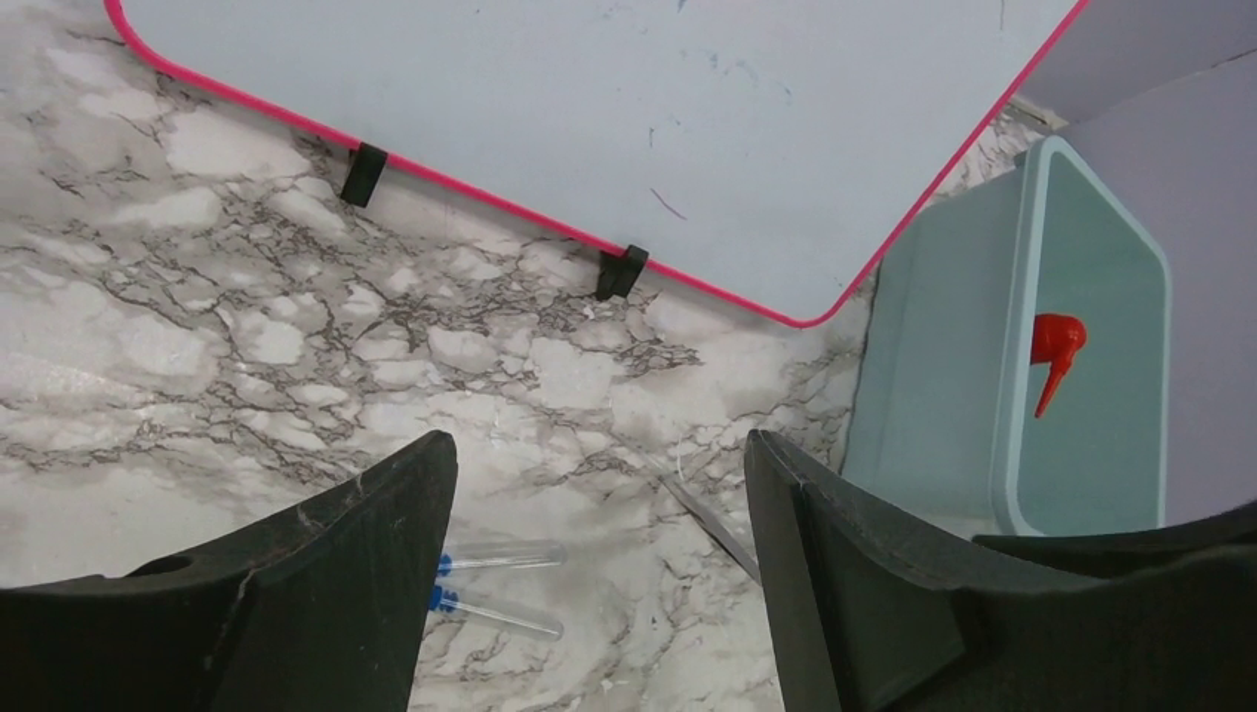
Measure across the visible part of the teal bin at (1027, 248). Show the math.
Physical size ≈ 23.9 cm
Edges: (869, 331), (1167, 339)
Size in pixels = √((1167 - 869)² + (339 - 331)²) = 298 px
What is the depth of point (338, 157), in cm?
33.0
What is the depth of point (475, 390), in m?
0.355
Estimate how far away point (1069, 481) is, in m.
0.527
